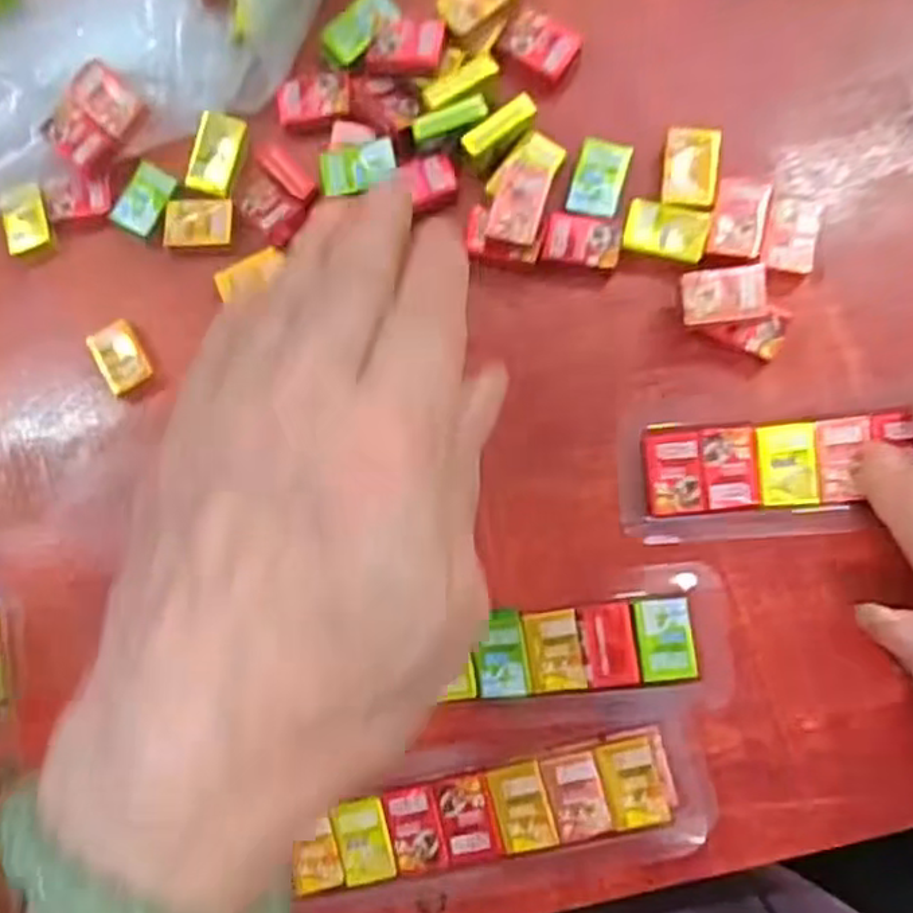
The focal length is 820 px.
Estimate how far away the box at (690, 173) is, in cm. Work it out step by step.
Endpoints: (690, 127), (690, 208)
True span: about 2.7 cm
Span in the image = 208 - 127 = 81 px
Depth = focal length * true span / span in the image = 820 * 2.7 / 81 = 27.3 cm
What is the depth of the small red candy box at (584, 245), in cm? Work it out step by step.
Endpoints: (542, 236), (621, 249)
True span: about 2.7 cm
Span in the image = sqrt((621 - 542)^2 + (249 - 236)^2) = 80 px
Depth = focal length * true span / span in the image = 820 * 2.7 / 80 = 27.7 cm
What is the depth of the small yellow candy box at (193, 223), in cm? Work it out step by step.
Endpoints: (163, 225), (233, 224)
True span: about 2.5 cm
Span in the image = sqrt((233 - 163)^2 + (225 - 224)^2) = 70 px
Depth = focal length * true span / span in the image = 820 * 2.5 / 70 = 29.3 cm
